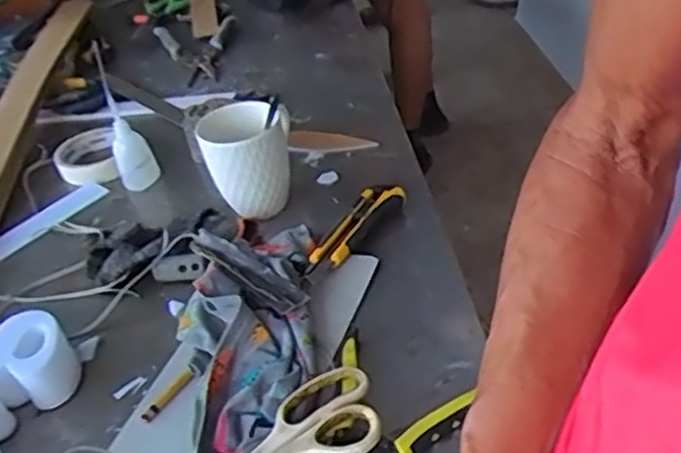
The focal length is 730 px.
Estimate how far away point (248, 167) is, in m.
0.71
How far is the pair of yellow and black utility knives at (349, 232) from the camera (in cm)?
72.0
